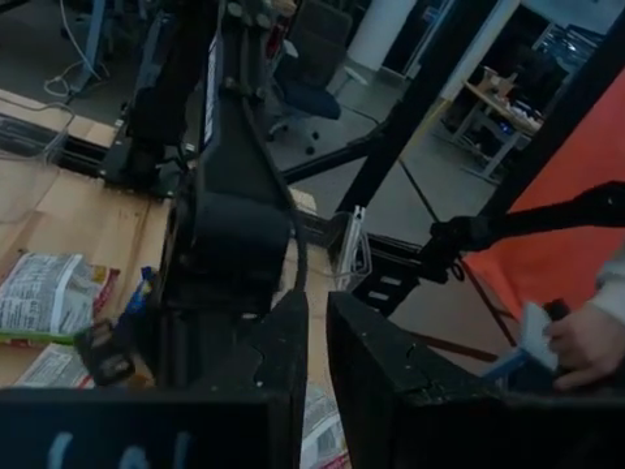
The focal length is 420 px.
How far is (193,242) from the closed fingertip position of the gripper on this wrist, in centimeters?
15.3

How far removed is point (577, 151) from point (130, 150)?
2.829 m

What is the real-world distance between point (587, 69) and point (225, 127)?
2.935 metres

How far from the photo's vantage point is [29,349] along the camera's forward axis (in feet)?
1.321

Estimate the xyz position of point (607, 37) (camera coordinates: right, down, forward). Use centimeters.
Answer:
(164.5, -110.4, 246.6)

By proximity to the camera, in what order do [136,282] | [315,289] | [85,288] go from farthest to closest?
[315,289]
[136,282]
[85,288]

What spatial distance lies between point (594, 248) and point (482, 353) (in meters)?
0.881

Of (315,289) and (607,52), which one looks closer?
(315,289)

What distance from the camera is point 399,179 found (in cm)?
398.7

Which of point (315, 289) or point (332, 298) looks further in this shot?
point (315, 289)

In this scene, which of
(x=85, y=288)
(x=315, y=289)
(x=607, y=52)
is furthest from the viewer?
(x=607, y=52)

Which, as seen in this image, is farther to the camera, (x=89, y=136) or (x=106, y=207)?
(x=89, y=136)

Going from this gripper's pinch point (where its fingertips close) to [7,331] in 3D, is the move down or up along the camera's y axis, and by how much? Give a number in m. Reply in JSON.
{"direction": "down", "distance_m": 0.073}

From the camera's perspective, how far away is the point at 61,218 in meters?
0.560

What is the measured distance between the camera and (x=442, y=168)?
4804 millimetres

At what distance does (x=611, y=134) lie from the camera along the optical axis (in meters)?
2.528

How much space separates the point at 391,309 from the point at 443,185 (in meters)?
3.641

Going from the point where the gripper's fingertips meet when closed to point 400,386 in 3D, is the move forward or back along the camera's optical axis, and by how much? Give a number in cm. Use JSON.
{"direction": "back", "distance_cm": 4.9}

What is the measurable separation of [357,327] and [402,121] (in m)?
0.638

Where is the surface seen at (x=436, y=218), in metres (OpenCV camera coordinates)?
(1.024, -0.134, 3.574)

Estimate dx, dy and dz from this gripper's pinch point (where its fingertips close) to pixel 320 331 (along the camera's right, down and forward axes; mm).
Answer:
(9, 124, 516)

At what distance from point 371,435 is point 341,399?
0.74 inches

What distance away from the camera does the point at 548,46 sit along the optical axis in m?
4.966

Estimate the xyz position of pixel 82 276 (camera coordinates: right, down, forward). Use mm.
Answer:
(-255, 47, 450)

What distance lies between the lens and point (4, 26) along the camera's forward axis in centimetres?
280.5

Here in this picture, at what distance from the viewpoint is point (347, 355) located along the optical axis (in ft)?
0.278

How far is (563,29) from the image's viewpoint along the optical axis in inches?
192.00
